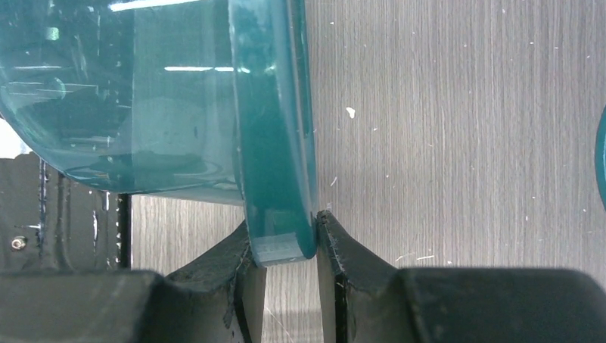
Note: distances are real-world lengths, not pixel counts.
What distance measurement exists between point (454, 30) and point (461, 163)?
0.419 feet

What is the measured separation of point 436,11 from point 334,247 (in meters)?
0.301

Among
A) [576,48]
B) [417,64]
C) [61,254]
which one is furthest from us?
[576,48]

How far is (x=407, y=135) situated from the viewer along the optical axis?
30.8 centimetres

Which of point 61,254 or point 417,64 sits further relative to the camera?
point 417,64

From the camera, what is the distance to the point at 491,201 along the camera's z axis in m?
0.317

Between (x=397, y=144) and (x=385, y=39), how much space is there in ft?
0.323

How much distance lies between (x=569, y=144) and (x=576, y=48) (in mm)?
98

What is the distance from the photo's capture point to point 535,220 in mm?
323

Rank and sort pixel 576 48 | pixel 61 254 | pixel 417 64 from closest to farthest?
pixel 61 254 < pixel 417 64 < pixel 576 48

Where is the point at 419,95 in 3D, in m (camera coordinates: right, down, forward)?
(0.110, -0.072, 0.309)

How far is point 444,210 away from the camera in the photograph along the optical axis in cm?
31.1

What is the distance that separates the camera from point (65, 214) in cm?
26.7

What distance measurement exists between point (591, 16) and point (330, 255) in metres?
0.412

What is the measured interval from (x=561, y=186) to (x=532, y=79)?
0.111 meters

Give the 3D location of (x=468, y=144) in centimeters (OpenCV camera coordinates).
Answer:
(15.9, -2.6, 31.5)

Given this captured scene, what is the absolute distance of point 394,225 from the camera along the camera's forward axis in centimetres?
30.5

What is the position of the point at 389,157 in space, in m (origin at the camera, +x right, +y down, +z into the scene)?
(0.080, -0.013, 0.305)

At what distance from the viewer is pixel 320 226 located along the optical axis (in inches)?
4.76

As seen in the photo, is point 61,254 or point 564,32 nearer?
point 61,254

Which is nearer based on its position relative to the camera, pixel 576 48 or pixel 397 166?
pixel 397 166

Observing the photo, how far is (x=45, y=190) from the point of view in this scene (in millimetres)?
265

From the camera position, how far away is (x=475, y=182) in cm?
31.5
